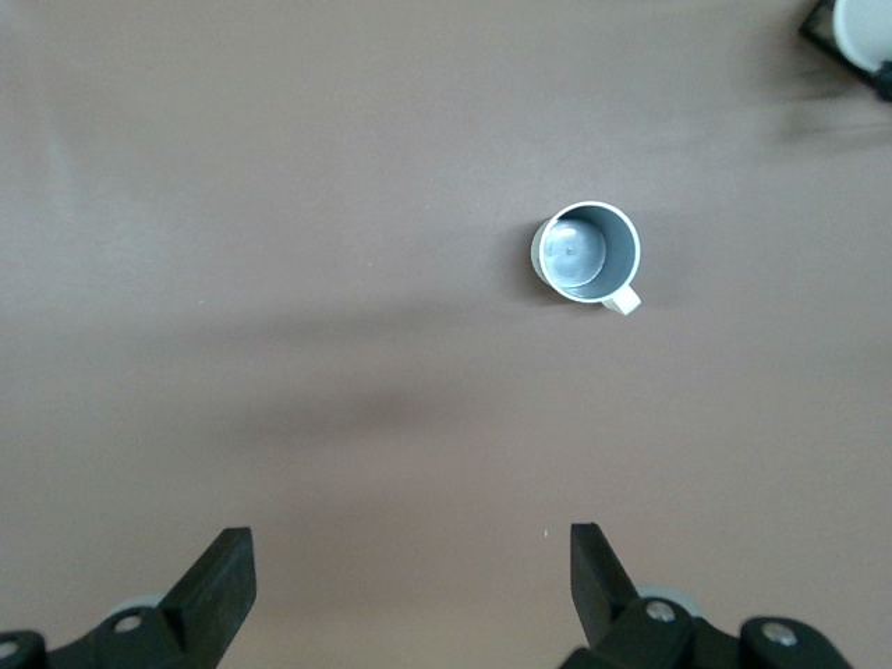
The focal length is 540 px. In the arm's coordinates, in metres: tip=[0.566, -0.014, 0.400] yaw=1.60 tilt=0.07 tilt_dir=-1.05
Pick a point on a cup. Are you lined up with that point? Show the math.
Cup: at (587, 247)
Going straight down, the gripper lands at: (459, 337)
Gap right in the image ≈ 0.128 m
Gap up in the image ≈ 0.089 m
Image right, in the arm's axes = (cos(yaw), sin(yaw)) = (cos(1.60), sin(1.60)) = (-0.029, 1.000)
Image up, in the arm's axes = (-sin(yaw), cos(yaw)) = (-1.000, -0.029)
Move = gap right · image right + gap up · image up = 0.128 · (-0.029, 1.000) + 0.089 · (-1.000, -0.029) = (-0.093, 0.125) m
Goal = tip + move = (0.566, -0.014) + (-0.093, 0.125) = (0.473, 0.111) m
Distance to move = √((-0.093)² + 0.125²) = 0.156 m
Lined up (within 0.02 m)? 0.156 ≥ 0.02, so no
